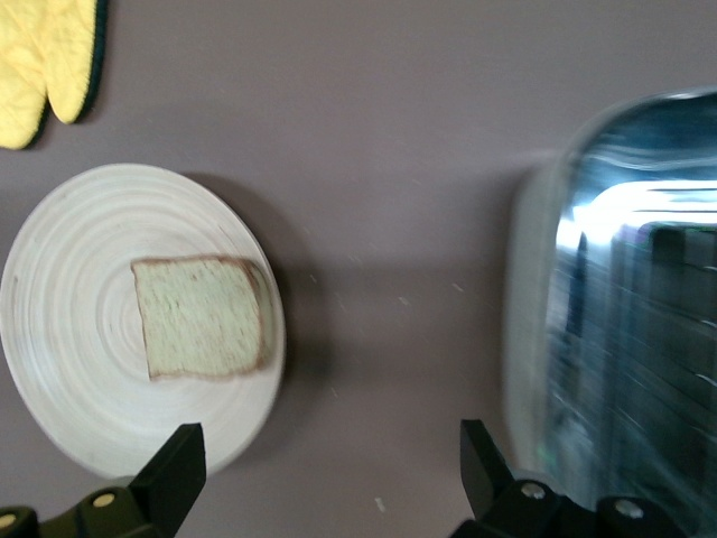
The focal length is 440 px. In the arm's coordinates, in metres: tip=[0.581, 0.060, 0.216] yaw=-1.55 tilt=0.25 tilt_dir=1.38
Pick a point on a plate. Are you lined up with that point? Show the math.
Plate: at (67, 303)
Where the gripper would land: (409, 321)
Offset right in the image ≈ -0.353 m
Offset up in the image ≈ 0.012 m
Image right, in the arm's axes = (cos(yaw), sin(yaw)) = (cos(-1.55), sin(-1.55)) = (0.021, -1.000)
Image up, in the arm's axes = (-sin(yaw), cos(yaw)) = (1.000, 0.021)
Move = offset right * image right + offset up * image up = -0.353 * (0.021, -1.000) + 0.012 * (1.000, 0.021) = (0.005, 0.353) m
Goal = tip + move = (0.581, 0.060) + (0.005, 0.353) = (0.586, 0.413) m
Length of the move = sqrt(0.005^2 + 0.353^2) = 0.353 m
Lined up (within 0.02 m)? 0.353 >= 0.02, so no
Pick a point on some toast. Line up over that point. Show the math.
Toast: at (202, 318)
Where the gripper would land: (409, 321)
Offset right in the image ≈ -0.191 m
Offset up in the image ≈ 0.001 m
Image right, in the arm's axes = (cos(yaw), sin(yaw)) = (cos(-1.55), sin(-1.55)) = (0.021, -1.000)
Image up, in the arm's axes = (-sin(yaw), cos(yaw)) = (1.000, 0.021)
Move = offset right * image right + offset up * image up = -0.191 * (0.021, -1.000) + 0.001 * (1.000, 0.021) = (-0.003, 0.191) m
Goal = tip + move = (0.581, 0.060) + (-0.003, 0.191) = (0.578, 0.251) m
Length of the move = sqrt((-0.003)^2 + 0.191^2) = 0.191 m
Already lined up (within 0.02 m)? 0.191 >= 0.02, so no
